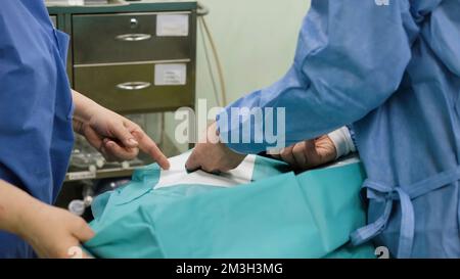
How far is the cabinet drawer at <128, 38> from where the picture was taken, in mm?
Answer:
3466 mm
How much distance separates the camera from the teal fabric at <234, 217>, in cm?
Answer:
180.1 cm
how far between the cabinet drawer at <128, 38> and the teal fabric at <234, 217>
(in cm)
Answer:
177.0 cm
